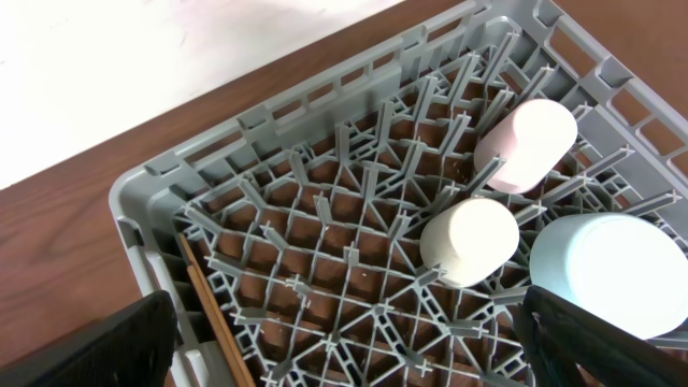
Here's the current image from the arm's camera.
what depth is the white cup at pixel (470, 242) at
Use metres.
0.278
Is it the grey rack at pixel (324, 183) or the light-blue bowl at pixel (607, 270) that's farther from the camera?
grey rack
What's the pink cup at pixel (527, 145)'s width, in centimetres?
6.5
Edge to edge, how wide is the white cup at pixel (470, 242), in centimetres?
7.8
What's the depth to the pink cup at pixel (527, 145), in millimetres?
310
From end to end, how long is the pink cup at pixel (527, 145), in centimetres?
10.2
